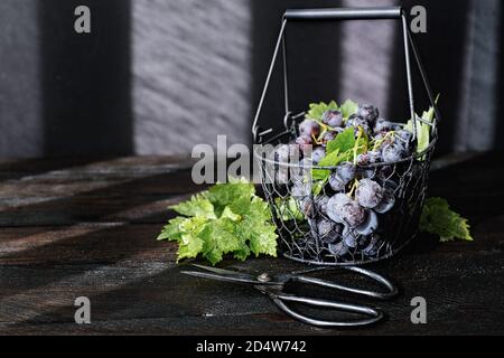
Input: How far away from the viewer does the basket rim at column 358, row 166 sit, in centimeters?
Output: 85.9 cm
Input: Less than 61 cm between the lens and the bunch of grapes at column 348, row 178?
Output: no
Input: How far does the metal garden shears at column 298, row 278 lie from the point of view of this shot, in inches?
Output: 33.8 in
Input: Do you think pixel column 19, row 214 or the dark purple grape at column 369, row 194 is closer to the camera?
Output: the dark purple grape at column 369, row 194
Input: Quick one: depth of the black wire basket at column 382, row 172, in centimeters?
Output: 88.3 cm
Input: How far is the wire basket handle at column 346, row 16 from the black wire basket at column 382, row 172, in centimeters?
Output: 13.4 cm
